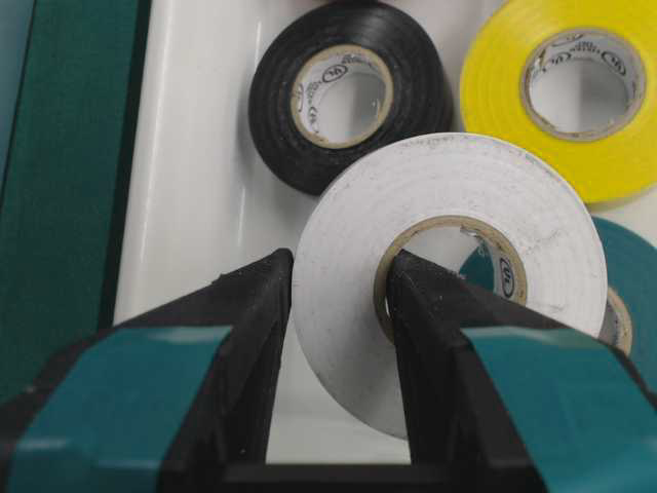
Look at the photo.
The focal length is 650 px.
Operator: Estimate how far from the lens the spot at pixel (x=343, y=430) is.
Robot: about 0.223 metres
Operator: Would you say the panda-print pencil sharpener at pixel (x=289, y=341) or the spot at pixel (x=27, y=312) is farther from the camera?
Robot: no panda-print pencil sharpener in this image
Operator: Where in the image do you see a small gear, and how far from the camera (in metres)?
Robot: small gear not found
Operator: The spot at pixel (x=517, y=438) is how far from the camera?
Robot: about 0.064 metres
